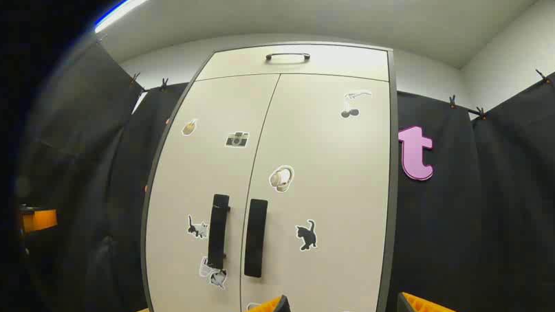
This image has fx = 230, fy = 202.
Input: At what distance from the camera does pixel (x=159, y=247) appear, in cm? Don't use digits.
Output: Forty-four centimetres.
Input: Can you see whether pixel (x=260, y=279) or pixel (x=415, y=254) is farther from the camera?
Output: Pixel (x=415, y=254).
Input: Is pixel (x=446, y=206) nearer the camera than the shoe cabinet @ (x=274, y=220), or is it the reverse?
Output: The shoe cabinet @ (x=274, y=220).
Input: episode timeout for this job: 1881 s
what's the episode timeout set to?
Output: 1881 s
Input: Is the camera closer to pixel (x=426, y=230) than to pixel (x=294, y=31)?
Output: Yes.
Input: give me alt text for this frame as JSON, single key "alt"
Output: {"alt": "Wide-angle view of a tall cabinet with stickers on its two doors, dark curtains hanging around it"}
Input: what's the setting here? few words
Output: indoor room, dark curtains clipped up
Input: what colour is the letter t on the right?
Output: pink
